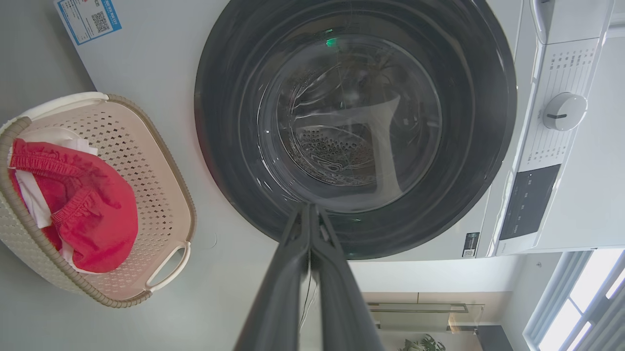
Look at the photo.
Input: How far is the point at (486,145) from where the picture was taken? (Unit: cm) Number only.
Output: 29.8
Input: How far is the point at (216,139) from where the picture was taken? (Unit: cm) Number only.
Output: 35.3
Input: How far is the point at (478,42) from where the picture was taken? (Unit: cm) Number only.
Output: 26.5
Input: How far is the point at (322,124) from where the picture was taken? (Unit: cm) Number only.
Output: 40.7
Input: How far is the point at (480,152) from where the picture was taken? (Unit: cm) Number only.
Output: 30.5
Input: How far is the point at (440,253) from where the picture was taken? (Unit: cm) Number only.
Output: 44.9
